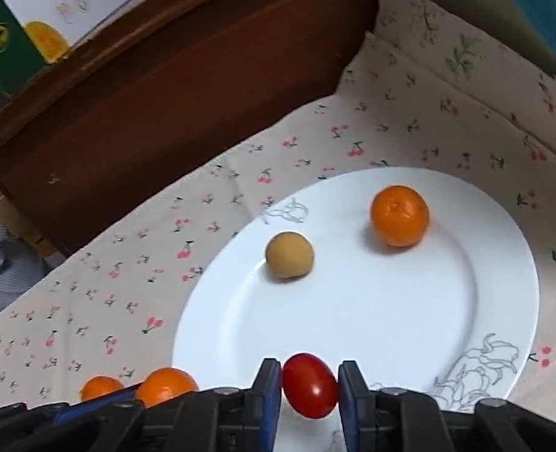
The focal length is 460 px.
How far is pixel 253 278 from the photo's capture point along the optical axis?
291 mm

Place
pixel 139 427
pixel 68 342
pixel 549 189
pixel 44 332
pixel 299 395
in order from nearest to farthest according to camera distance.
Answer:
pixel 139 427, pixel 299 395, pixel 549 189, pixel 68 342, pixel 44 332

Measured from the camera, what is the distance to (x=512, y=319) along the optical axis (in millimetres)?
181

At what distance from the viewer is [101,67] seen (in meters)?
0.385

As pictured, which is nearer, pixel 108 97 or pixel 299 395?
pixel 299 395

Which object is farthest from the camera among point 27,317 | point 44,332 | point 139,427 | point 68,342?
point 27,317

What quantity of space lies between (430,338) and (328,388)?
0.276 ft

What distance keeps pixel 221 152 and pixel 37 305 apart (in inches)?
9.65

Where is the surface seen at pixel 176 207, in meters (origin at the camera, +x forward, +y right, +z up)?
(0.408, -0.092, 0.017)

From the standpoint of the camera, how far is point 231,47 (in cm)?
39.2

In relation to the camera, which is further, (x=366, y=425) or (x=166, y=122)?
(x=166, y=122)

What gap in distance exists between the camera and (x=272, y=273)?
11.35 inches

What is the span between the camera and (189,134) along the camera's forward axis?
445 mm

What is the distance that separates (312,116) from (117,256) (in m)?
0.214

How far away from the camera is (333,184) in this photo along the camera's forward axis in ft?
1.005

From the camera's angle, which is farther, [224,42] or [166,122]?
[166,122]

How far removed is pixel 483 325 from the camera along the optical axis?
7.49 inches

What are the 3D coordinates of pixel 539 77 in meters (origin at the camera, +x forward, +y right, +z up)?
(0.185, 0.123, 0.074)

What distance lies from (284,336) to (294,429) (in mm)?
59

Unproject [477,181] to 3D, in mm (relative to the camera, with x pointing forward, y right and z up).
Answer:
(262, 122, 29)

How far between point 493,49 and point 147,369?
289 millimetres

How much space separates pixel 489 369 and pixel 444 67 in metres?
0.199

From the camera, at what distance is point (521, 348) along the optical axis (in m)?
0.168
